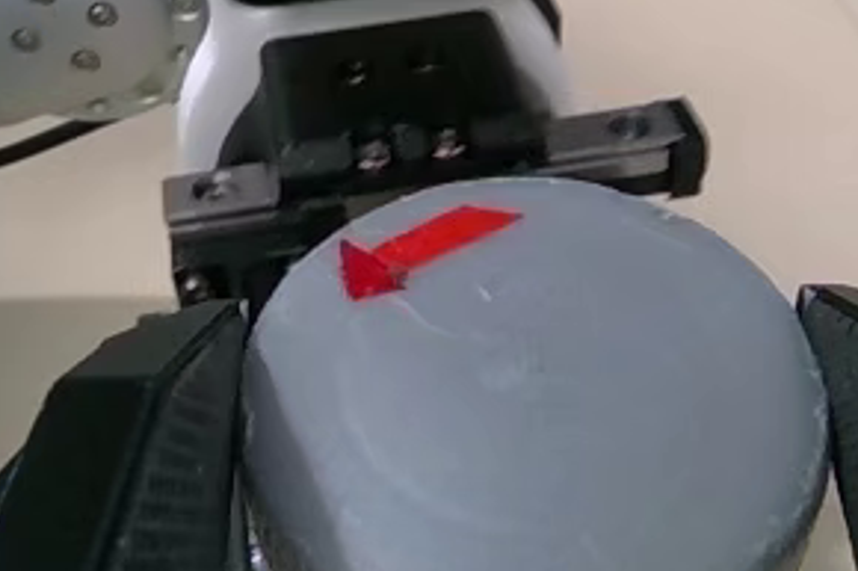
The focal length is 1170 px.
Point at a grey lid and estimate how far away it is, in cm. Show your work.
Pixel: (536, 465)
Edge pixels: (247, 443), (823, 443)
Size in pixels = 823 - 247 = 576 px
True size ≈ 4.6 cm
Distance = focal length × true size / size in pixels = 1170 × 4.6 / 576 = 9.3 cm
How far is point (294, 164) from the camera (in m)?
0.152
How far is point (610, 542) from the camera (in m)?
0.083
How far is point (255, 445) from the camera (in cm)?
9.5
